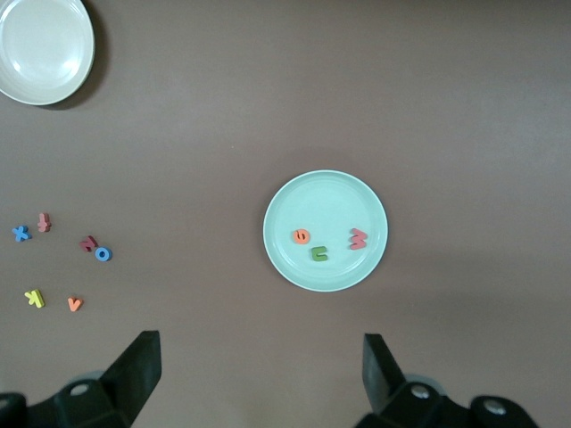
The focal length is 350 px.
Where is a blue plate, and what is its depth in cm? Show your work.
Pixel: (326, 204)
Edge pixels: (263, 230), (387, 230)
Size in pixels = 387 - 263 = 124 px
Real size: about 19.8 cm
Distance = focal length * real size / size in pixels = 350 * 19.8 / 124 = 55.9 cm
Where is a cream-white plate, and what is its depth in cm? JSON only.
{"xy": [46, 35], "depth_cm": 54.8}
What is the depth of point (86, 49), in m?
0.541
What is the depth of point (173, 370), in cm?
63.7
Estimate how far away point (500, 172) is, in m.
0.543
